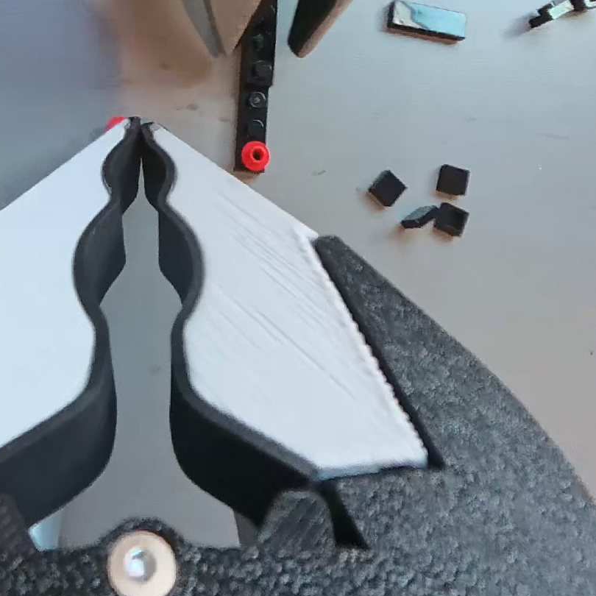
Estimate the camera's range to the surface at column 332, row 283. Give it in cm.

approximately 9.3 cm

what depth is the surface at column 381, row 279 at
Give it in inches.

approximately 3.8 in

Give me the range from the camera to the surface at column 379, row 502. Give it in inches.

approximately 2.8 in

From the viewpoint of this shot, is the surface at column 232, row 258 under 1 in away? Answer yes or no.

no

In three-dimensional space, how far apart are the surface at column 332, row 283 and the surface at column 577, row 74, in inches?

approximately 6.1 in

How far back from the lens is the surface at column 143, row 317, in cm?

approximately 15.8 cm

